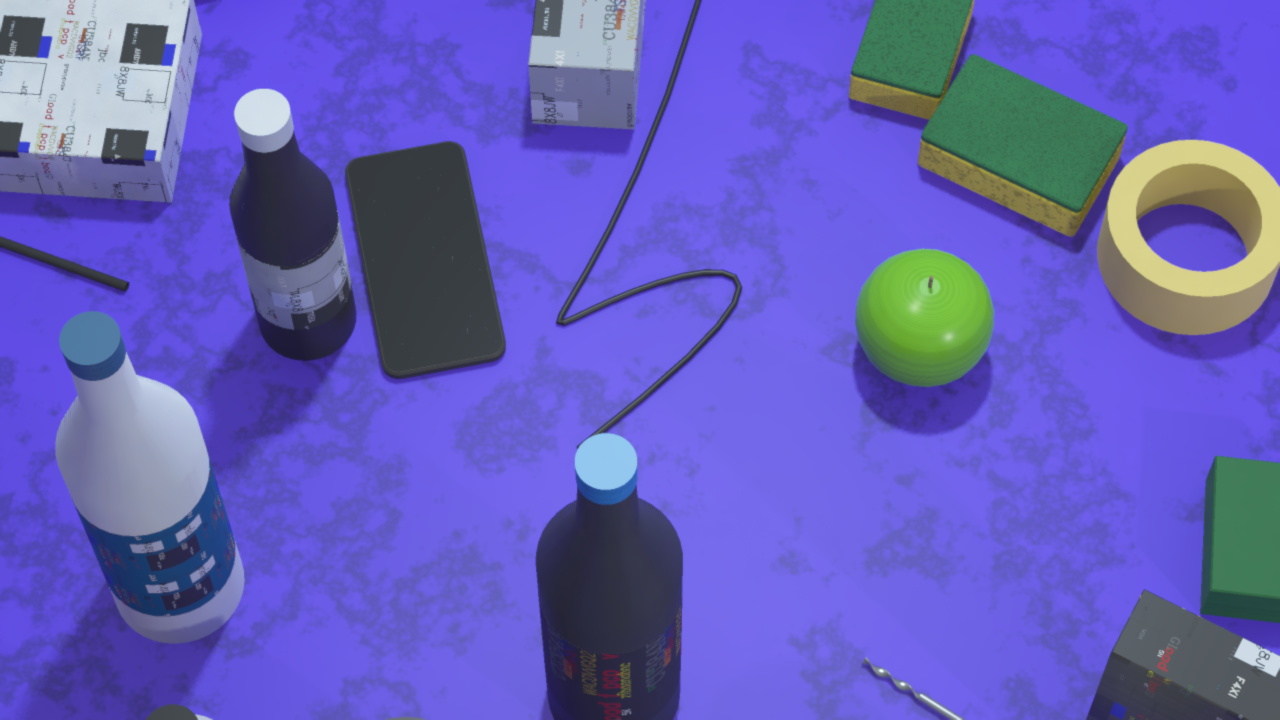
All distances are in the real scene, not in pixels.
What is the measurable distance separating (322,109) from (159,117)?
11.2 centimetres

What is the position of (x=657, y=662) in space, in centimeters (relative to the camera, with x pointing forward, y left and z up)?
(153.3, -0.9, -16.1)

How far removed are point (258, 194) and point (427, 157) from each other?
0.220 m

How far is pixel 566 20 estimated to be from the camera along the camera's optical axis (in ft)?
5.850

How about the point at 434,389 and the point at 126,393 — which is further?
the point at 434,389

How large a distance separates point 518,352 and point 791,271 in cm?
17.6

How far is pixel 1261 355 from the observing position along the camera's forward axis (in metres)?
1.748

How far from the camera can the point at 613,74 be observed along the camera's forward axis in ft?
5.812

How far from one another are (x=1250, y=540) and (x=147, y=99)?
0.716 meters

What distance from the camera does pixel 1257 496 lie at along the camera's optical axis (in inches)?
65.55

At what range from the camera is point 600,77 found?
1.776m

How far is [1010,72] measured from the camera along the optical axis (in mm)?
1802

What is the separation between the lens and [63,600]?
5.501ft

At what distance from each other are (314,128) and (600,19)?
0.198 metres

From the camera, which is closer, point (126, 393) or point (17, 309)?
point (126, 393)

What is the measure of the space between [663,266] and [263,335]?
24.8 centimetres

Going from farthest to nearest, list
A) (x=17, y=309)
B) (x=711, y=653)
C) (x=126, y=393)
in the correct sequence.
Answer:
(x=17, y=309) > (x=711, y=653) > (x=126, y=393)

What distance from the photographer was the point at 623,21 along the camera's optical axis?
1.783 m

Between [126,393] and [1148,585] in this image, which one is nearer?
[126,393]

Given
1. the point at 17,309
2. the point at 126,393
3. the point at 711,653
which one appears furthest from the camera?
the point at 17,309

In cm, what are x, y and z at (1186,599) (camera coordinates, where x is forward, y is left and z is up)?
(167.4, -31.7, -13.9)

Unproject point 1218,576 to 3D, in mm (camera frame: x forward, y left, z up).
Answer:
(1642, -329, -123)

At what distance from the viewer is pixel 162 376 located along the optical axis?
1745 mm
